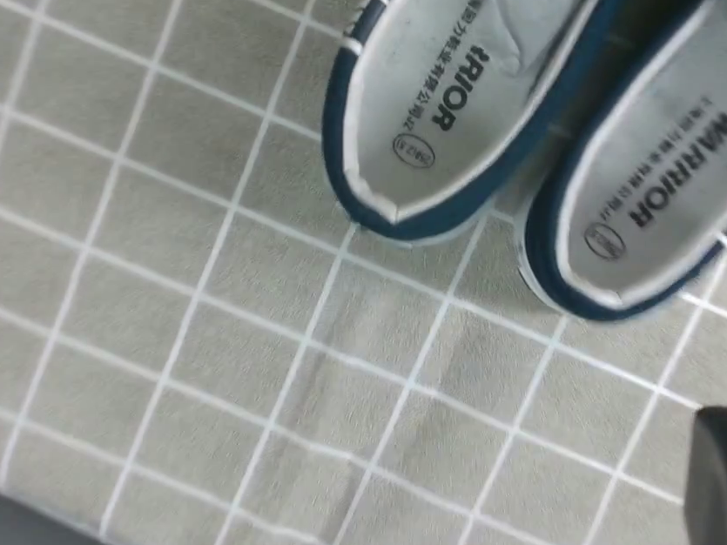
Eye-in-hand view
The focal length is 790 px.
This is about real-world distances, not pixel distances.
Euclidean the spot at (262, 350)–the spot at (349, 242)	6 cm
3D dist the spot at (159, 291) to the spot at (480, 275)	13 cm
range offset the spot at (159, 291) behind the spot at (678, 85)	6 cm
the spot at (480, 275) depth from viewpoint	32 cm
